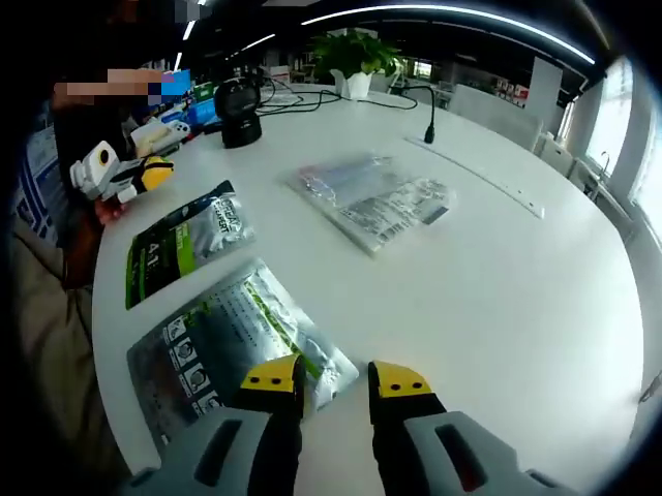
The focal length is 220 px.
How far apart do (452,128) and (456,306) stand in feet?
1.910

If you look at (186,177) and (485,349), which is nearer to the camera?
(485,349)

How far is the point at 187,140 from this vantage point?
41.1cm

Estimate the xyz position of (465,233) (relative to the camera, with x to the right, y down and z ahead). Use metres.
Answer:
(0.126, -0.023, 0.200)

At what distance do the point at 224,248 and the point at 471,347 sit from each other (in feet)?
0.693

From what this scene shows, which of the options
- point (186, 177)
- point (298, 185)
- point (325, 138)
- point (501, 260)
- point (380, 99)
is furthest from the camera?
point (380, 99)

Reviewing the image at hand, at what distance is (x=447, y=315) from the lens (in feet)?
0.463

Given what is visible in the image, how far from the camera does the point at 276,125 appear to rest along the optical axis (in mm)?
425

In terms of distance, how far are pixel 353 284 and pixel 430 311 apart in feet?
0.196

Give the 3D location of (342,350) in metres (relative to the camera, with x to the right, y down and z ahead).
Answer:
(0.000, 0.059, 0.125)

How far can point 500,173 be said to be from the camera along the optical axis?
1.057 ft

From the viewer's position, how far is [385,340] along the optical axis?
5.14 inches

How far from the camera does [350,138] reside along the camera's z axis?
356 mm

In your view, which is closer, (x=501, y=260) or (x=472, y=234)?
(x=501, y=260)

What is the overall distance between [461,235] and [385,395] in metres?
0.179

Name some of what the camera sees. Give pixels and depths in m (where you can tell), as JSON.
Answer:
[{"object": "green-and-silver pouch", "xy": [181, 243], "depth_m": 0.173}, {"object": "gooseneck microphone", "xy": [429, 134], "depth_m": 0.353}, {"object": "potted plant", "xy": [352, 57]}, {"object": "white counter", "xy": [497, 300], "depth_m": 0.148}, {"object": "stand", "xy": [240, 109], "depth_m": 0.294}, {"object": "silver sheet pouch", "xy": [233, 346], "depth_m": 0.120}]

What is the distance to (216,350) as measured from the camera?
11.7cm

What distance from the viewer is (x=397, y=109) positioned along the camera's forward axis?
595 mm
